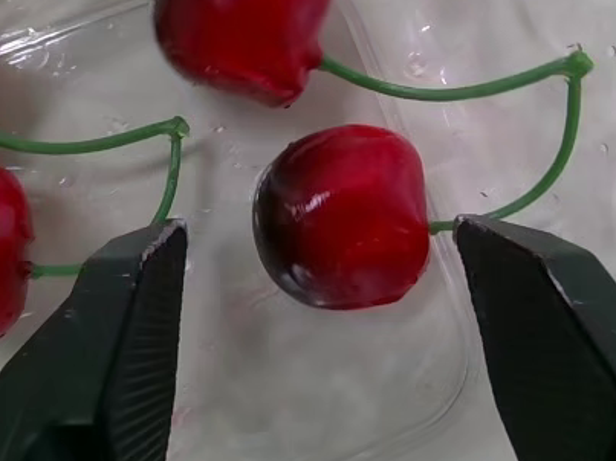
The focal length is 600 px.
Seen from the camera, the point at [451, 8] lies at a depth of 4.8in.
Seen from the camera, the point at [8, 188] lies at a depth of 4.1in.
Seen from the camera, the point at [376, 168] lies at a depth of 4.0in.
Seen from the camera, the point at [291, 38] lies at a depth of 4.0in.
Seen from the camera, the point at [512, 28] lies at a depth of 4.9in.
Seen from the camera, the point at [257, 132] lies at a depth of 4.7in.
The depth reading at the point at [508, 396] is 3.6in.
